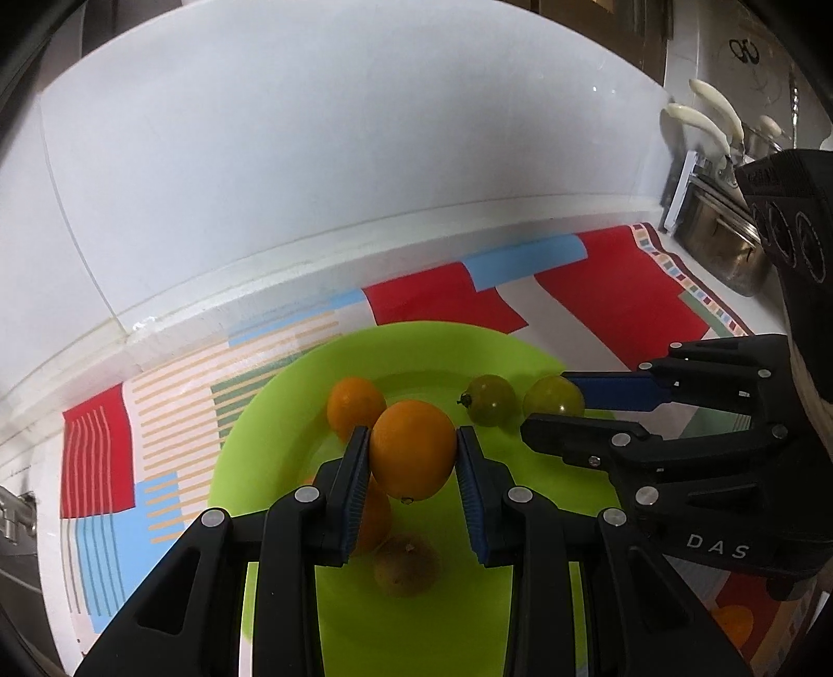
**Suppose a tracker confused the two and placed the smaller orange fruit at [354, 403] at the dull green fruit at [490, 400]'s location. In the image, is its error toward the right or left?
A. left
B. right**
B

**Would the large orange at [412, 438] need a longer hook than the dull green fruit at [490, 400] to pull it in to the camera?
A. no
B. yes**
A

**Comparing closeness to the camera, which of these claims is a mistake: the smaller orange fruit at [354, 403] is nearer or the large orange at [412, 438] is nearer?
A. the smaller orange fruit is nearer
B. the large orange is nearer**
A

